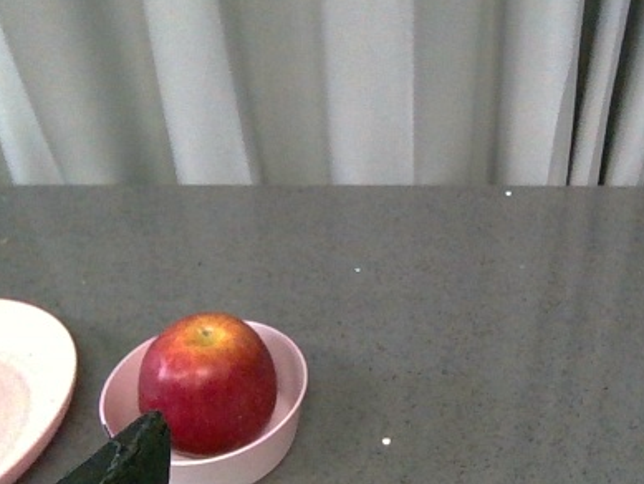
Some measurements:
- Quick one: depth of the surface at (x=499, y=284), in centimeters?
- Close to 53.9 cm.
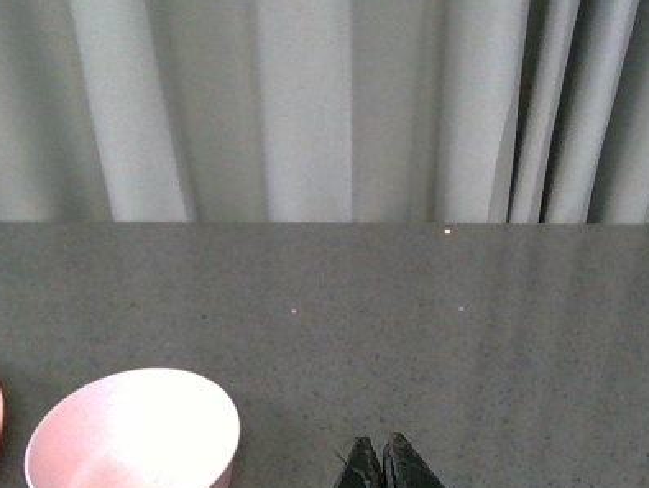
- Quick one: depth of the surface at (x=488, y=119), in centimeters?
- Close to 63.0 cm.
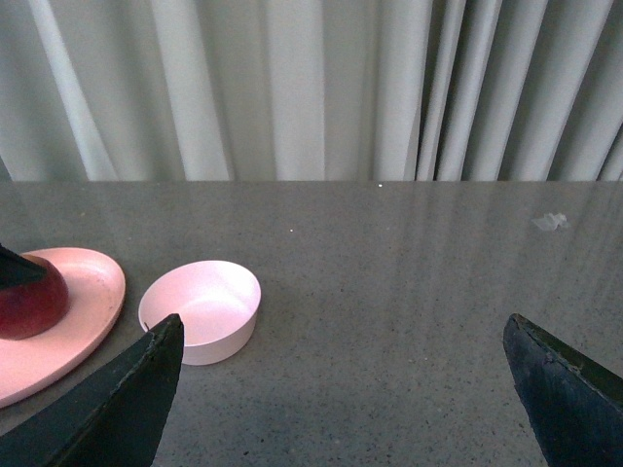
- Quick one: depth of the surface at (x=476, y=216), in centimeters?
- Close to 60.7 cm.
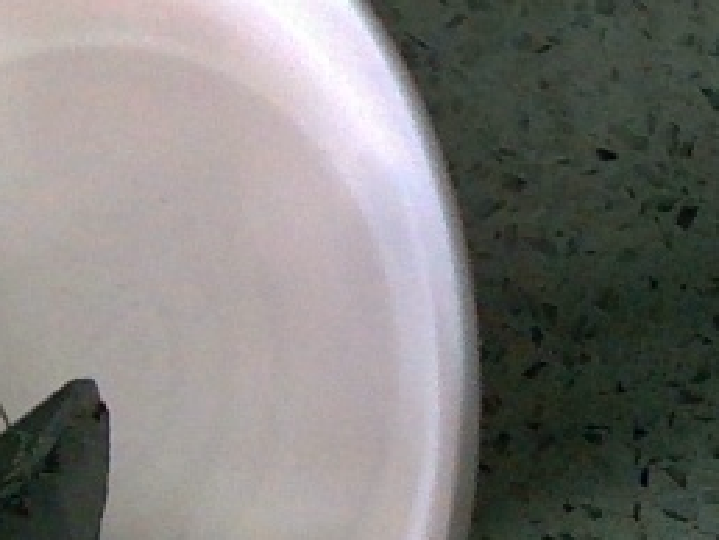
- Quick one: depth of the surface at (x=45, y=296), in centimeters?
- Close to 14.4 cm.
